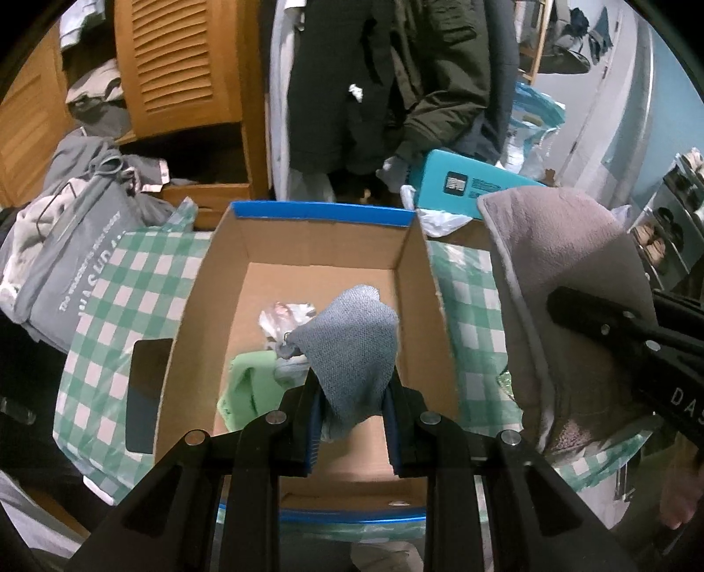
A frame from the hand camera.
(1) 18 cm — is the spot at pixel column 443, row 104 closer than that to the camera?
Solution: No
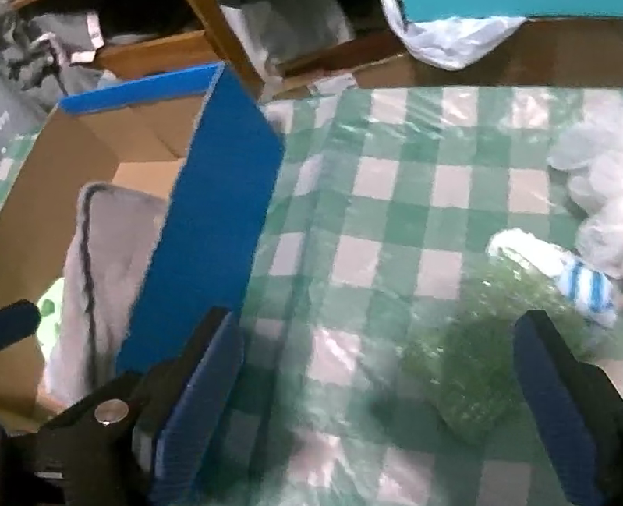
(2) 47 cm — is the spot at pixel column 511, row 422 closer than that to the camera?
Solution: Yes
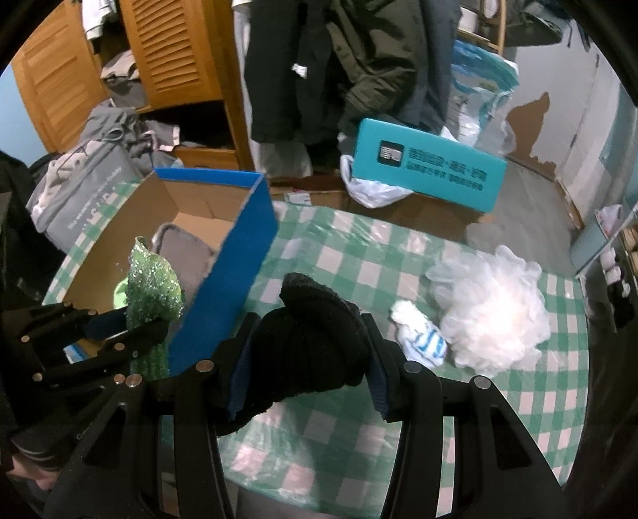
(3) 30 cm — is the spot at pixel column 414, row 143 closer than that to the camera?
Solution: No
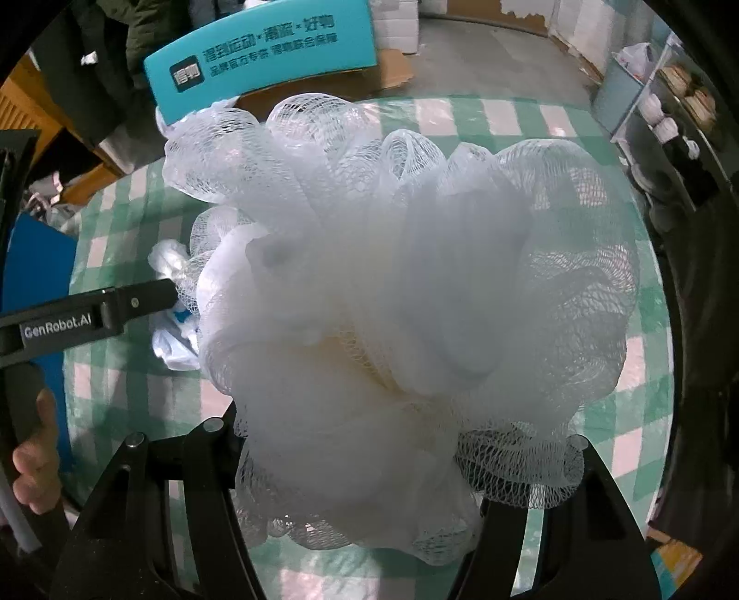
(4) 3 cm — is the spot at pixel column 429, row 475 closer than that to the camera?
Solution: No
